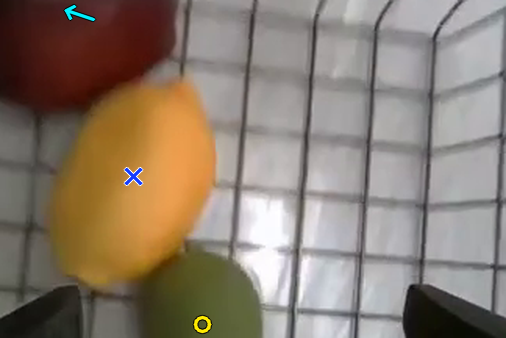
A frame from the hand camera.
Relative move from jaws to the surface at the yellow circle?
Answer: 0.8 centimetres to the left; 4.0 centimetres down; 5.9 centimetres forward
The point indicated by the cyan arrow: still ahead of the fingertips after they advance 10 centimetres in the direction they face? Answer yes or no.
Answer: no
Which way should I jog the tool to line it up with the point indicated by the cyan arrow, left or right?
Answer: left
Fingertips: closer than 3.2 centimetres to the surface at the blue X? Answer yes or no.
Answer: no
